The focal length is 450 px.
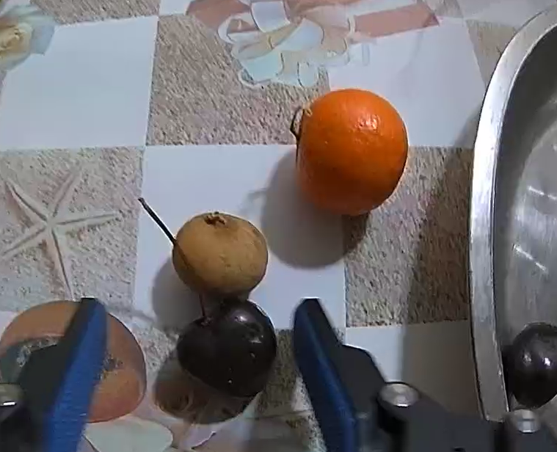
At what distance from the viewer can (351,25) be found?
167mm

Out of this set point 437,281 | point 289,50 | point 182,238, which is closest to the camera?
point 182,238

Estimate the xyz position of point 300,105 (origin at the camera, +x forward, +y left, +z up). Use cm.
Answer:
(15.6, -0.9, 4.3)

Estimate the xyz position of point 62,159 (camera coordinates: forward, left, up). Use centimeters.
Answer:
(14.6, 7.7, 2.3)

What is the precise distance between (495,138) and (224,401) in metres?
0.112

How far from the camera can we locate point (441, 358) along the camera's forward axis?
13.5 centimetres

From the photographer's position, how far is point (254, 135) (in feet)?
0.500

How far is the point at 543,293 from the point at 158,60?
168 millimetres

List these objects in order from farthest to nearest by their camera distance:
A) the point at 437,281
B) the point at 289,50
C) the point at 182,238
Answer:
the point at 289,50
the point at 437,281
the point at 182,238

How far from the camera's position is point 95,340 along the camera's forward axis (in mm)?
102

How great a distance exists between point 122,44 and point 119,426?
14.2 centimetres

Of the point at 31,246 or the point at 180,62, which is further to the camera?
the point at 180,62

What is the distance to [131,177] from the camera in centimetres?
14.6

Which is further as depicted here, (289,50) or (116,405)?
(289,50)

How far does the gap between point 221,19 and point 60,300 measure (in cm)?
12.3

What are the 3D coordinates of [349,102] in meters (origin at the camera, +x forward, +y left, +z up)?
(0.121, -0.020, 0.034)

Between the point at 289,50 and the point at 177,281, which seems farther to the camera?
the point at 289,50

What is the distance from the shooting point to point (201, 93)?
0.156m

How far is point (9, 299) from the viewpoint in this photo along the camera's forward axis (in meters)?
0.131

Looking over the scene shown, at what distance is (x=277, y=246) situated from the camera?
0.142m

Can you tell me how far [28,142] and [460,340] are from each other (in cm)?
16.9

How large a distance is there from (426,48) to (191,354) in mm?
144

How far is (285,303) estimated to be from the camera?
138 millimetres
